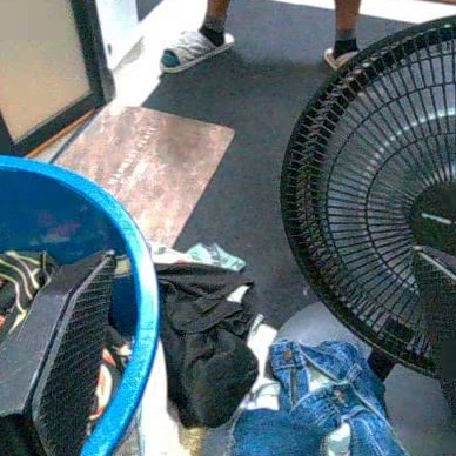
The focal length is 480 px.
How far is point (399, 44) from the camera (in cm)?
38.0
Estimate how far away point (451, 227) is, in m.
0.41
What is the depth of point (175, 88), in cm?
132.7
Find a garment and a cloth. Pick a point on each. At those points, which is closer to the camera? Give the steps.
Garment: at (285, 450), depth ≈ 63.4 cm
Cloth: at (212, 367), depth ≈ 55.1 cm
Depths: 55.1 < 63.4
Closer: cloth
